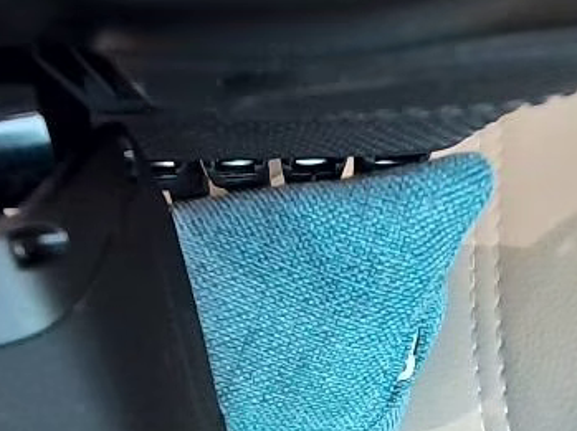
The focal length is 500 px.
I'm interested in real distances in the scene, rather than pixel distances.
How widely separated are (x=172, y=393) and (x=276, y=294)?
0.042 meters

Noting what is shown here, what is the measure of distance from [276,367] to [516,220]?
0.095m

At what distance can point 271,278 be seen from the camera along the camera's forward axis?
99 mm

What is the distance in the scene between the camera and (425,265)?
0.332 feet

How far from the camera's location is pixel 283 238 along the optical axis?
0.321 ft

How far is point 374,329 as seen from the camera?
103 mm

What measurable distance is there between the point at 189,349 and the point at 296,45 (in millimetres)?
40

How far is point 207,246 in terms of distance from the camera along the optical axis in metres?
0.097

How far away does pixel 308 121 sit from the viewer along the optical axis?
0.065 meters

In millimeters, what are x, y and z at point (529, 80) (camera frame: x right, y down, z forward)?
(26, -14, 59)

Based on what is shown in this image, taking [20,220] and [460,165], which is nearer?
[20,220]

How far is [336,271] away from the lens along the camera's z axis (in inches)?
3.92

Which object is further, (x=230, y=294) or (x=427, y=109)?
(x=230, y=294)

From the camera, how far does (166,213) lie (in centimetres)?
6.8

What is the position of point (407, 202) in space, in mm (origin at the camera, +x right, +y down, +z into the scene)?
(22, -2, 97)

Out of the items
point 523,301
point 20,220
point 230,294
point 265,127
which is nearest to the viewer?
point 20,220

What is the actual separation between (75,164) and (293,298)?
0.056 meters

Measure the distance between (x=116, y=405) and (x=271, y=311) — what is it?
50mm

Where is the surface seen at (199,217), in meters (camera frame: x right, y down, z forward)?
(-0.017, 0.000, 0.097)

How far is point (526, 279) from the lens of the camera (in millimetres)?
148

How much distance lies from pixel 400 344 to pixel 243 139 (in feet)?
0.198

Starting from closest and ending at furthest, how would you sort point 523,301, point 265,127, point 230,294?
1. point 265,127
2. point 230,294
3. point 523,301

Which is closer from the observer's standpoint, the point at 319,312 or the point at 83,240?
the point at 83,240
